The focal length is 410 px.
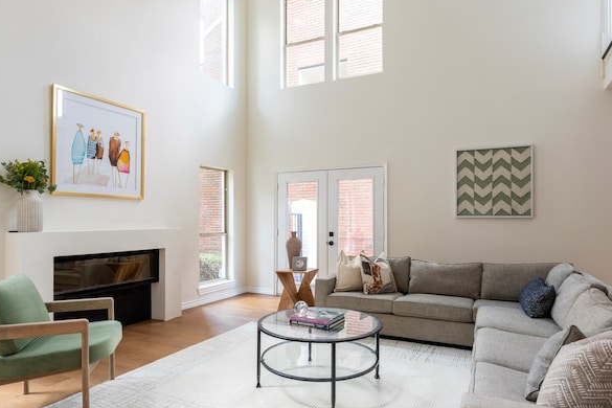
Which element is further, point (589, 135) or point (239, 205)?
point (239, 205)

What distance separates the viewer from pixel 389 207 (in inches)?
221

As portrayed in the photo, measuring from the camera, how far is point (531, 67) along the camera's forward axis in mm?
4857

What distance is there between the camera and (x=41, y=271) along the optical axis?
3690 mm

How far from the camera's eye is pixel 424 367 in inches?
134

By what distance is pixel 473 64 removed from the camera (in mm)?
5159

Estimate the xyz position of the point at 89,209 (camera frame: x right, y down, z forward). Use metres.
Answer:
(-2.26, 0.06, 4.35)

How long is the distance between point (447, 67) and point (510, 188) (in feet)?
5.71

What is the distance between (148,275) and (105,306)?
168 centimetres

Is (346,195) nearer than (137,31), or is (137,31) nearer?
(137,31)

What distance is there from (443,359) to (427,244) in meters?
2.00

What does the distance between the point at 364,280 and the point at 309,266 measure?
187 centimetres

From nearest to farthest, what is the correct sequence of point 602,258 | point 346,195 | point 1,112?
point 1,112
point 602,258
point 346,195

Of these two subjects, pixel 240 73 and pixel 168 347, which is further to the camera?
pixel 240 73

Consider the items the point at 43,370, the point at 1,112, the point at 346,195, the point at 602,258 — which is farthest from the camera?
the point at 346,195

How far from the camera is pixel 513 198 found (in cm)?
491

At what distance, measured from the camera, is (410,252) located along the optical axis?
5472 millimetres

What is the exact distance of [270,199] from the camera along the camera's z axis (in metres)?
6.54

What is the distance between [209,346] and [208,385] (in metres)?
0.92

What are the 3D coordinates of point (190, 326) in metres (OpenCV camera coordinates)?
(-1.30, 1.39, 4.71)

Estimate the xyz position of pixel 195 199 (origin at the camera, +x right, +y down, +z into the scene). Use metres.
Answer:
(-1.54, -0.07, 5.76)

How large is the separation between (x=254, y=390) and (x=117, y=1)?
14.3 feet

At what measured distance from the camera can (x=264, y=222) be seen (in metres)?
6.59
